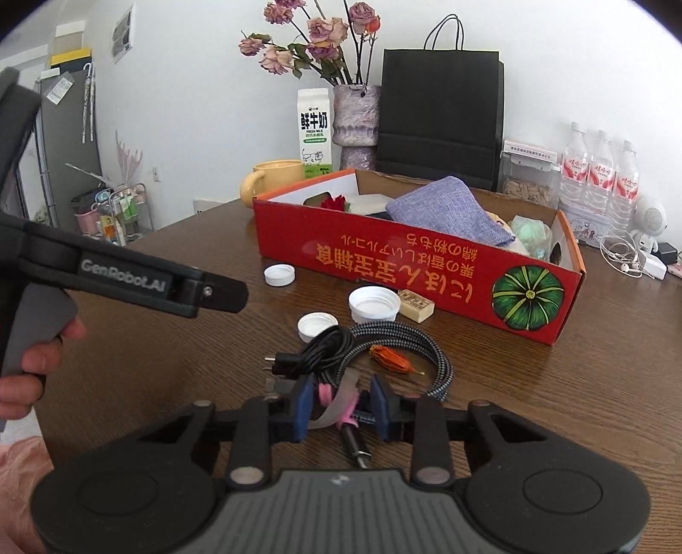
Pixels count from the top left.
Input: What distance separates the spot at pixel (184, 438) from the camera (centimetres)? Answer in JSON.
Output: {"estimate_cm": 6.5}
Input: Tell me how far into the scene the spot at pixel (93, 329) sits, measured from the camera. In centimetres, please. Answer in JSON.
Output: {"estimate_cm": 24.8}
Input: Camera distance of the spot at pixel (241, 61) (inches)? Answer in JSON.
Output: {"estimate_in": 31.7}
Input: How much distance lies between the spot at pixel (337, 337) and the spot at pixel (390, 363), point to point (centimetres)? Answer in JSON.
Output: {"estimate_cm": 4.2}
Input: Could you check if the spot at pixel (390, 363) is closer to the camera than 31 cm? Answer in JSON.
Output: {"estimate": true}
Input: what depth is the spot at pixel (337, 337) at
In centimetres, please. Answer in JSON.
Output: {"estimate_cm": 19.6}
